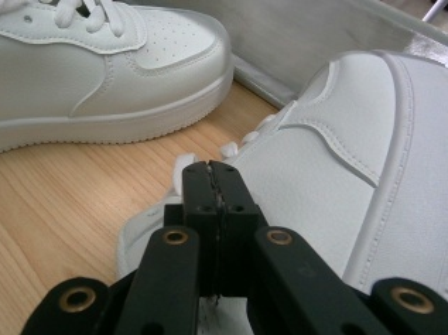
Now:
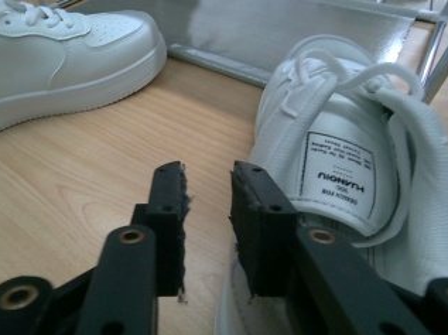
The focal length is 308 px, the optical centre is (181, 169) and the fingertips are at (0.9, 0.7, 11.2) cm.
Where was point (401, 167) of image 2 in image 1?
out of view
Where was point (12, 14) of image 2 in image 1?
[36, 6]
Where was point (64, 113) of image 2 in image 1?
[85, 143]
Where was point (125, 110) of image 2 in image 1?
[162, 150]
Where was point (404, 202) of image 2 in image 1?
out of view
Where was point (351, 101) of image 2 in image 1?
out of view
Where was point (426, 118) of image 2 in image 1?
out of view
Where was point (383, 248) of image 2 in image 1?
out of view
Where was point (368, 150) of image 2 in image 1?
out of view
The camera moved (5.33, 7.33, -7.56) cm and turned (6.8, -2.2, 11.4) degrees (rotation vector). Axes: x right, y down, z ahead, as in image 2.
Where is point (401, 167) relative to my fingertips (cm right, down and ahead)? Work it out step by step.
Same point in image 1: out of view, so can't triangulate
Estimated depth ≈ 13.3 cm
Right of the camera = (x - centre x) · depth / focal length = (401 - 181) · 13.3 / 308 = 9.5 cm
Down from the camera = (y - centre y) · depth / focal length = (167 - 169) · 13.3 / 308 = -0.1 cm
Offset = (right, down, depth) - fingertips = (9.5, -0.1, 13.3) - (0.9, 0.7, 11.2) = (8.6, -0.8, 2.1) cm
If I closed now, would that point be between the fingertips? no
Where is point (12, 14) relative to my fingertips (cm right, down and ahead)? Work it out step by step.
Same point in image 1: (36, 6)
Lens distortion: small
Corrected for the turn = (36, 6) rotated by (-6.8, 2.2, -11.4) degrees = (33, 80)
Shift in y = 80 - 14 = 66 px
Pixels from centre = 80 - 169 = -89 px
Depth = (focal length · move down - pixels from centre · move ahead) / shift = (308 · 7.33 - (-89) · (-7.56)) / 66 = (2257.64 - 672.84) / 66 = 1584.8 / 66 = 24.0 cm
Right of the camera ≈ -13.3 cm
Down from the camera ≈ -12.1 cm
Offset = (right, down, depth) - fingertips = (-13.3, -12.1, 24.0) - (0.9, 0.7, 11.2) = (-14.2, -12.8, 12.8) cm
If I closed now, would that point be between the fingertips? no
